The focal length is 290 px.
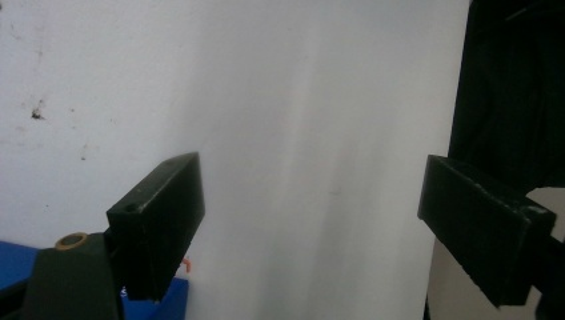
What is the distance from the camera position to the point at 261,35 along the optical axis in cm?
17.5

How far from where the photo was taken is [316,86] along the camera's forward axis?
0.566ft

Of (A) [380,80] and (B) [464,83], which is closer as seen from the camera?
(A) [380,80]

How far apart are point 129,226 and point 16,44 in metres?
0.204

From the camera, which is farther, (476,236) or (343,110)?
(343,110)

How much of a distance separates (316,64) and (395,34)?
4.9 centimetres

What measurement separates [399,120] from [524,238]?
11.5 centimetres

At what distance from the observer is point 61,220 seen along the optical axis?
184 mm

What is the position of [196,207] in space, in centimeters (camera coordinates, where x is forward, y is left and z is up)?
(9.7, 2.9, -1.6)

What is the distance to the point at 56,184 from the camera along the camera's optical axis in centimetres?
18.4

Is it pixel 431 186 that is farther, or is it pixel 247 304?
pixel 247 304

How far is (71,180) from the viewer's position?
18.3 cm

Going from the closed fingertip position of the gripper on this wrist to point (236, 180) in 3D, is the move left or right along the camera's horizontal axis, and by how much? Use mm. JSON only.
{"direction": "left", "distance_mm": 38}

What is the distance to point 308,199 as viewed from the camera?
172 millimetres

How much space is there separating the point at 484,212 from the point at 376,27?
0.440ft

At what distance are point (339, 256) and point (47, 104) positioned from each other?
0.208 metres

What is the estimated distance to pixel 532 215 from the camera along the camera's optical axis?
6.3cm

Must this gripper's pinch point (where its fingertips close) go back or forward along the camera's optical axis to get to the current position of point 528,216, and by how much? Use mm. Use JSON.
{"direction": "back", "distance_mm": 51}

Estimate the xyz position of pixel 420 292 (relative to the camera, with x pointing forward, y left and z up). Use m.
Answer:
(0.167, -0.080, -0.077)

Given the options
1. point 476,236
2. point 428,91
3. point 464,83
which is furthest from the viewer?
point 464,83

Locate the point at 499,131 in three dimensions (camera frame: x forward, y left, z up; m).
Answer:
(0.265, -0.200, 0.027)

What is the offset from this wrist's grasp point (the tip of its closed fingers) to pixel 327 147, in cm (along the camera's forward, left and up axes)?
(5.8, -1.7, 1.5)

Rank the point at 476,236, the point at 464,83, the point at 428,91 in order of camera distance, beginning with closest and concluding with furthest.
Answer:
the point at 476,236 → the point at 428,91 → the point at 464,83

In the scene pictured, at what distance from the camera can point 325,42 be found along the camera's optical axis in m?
0.173

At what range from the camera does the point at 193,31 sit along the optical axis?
17.8 centimetres

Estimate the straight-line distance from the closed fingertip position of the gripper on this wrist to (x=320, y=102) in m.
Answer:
0.074

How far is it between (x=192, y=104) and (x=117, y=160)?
0.195 ft
